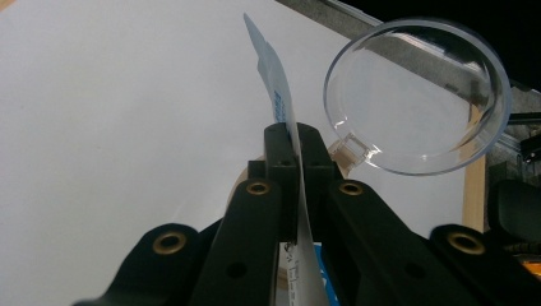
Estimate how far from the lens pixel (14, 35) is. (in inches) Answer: The estimated depth of pixel (14, 35) from the camera is 10 in.
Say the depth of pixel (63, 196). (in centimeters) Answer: The z-distance from the camera to pixel (63, 196) is 21 cm.
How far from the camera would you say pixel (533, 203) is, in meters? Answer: The distance from the camera to pixel (533, 203) is 0.37 m.
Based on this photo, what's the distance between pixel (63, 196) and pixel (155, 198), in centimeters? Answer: The segment joining pixel (63, 196) and pixel (155, 198) has a length of 7 cm.
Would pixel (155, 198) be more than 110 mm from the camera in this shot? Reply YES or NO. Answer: YES.
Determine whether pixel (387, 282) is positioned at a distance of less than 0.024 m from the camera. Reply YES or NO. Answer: NO.
